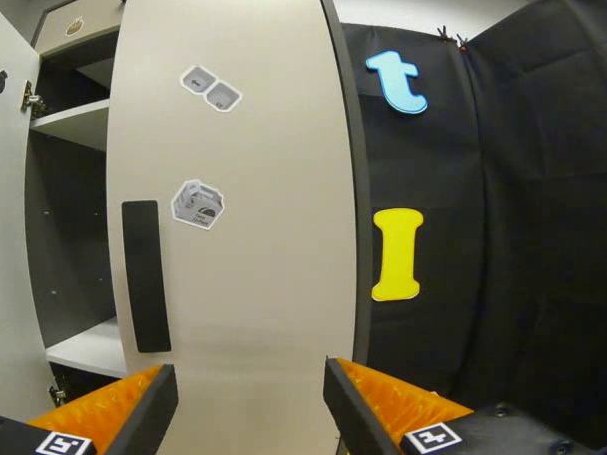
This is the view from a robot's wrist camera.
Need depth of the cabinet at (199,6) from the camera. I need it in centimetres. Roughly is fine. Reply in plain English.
31cm, roughly.
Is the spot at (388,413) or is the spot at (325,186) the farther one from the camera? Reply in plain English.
My answer is the spot at (325,186).
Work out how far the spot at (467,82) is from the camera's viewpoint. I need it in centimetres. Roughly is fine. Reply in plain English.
The spot at (467,82) sits about 97cm away.
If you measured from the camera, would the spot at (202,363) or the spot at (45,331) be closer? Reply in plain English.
Looks like the spot at (202,363).
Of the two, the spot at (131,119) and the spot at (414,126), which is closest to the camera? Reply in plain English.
The spot at (131,119) is the nearer one.
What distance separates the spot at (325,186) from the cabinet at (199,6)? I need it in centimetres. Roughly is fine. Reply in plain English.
Somewhere around 32cm.
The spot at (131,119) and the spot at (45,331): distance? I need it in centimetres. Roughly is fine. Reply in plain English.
About 43cm.
